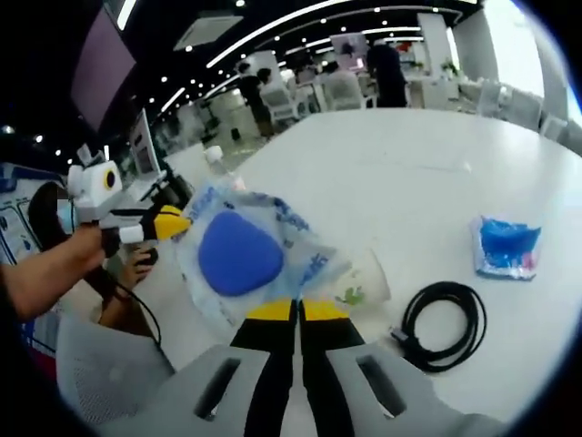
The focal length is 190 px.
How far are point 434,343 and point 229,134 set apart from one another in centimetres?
522.2

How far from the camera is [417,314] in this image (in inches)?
6.42

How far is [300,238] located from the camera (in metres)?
0.150

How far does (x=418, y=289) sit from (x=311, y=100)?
358.9 centimetres

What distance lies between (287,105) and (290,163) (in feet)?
7.970

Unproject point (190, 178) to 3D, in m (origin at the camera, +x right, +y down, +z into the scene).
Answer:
(-1.103, -0.378, 1.799)

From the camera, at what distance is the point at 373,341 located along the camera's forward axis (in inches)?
6.54

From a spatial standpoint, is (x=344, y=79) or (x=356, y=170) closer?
(x=356, y=170)

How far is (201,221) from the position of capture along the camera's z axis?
8.42 inches

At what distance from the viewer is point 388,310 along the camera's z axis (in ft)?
0.614

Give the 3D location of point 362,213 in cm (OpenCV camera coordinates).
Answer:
(11.6, -0.2, 32.2)

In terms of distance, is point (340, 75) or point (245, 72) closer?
point (340, 75)

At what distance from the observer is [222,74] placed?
12.811 feet

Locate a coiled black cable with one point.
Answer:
(446, 325)

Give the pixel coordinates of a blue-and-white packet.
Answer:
(505,246)

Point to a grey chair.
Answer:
[99, 364]

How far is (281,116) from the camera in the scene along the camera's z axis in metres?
2.713

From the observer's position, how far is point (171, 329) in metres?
0.242

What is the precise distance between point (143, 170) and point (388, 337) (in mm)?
896

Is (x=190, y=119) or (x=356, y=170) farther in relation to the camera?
(x=190, y=119)

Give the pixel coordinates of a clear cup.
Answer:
[364,284]
